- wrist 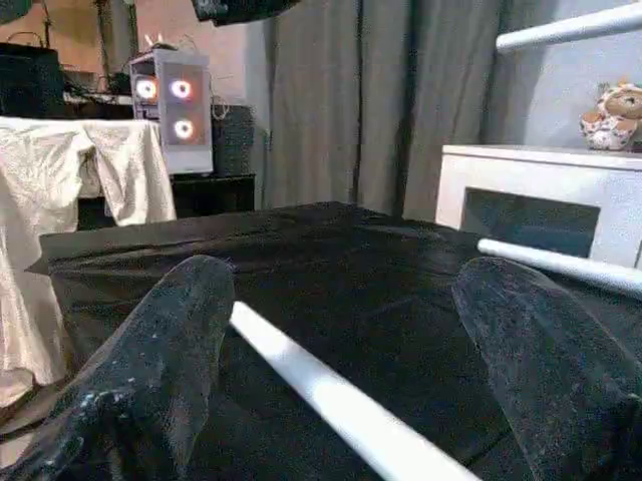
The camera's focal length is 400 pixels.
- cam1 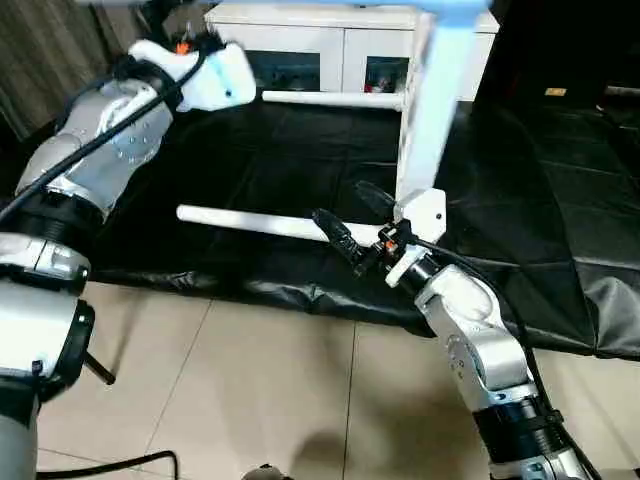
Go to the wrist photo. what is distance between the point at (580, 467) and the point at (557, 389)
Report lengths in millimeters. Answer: 13 mm
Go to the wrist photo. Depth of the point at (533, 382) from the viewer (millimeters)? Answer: 81 mm
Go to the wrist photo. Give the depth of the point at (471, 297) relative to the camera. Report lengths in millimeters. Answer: 100 mm
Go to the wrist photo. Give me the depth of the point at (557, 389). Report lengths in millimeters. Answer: 75 mm
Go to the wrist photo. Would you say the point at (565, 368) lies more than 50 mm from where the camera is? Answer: yes
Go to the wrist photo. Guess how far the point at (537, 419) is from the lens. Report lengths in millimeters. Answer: 80 mm
